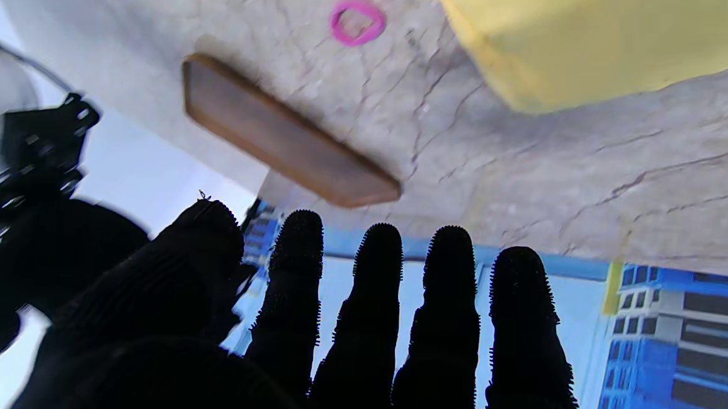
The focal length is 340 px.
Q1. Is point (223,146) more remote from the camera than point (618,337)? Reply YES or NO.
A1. YES

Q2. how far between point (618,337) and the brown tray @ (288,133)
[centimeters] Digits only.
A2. 43.3

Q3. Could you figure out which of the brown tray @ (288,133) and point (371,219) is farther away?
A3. point (371,219)

